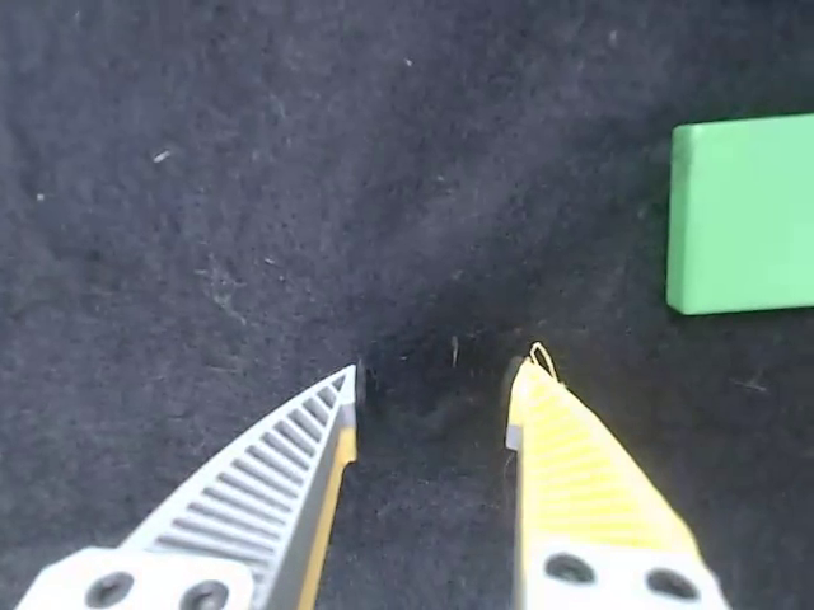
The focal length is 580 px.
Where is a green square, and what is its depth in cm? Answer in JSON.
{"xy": [742, 191], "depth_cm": 10.6}
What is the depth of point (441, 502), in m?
0.13
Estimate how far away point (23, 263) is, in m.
0.12
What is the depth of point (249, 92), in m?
0.11
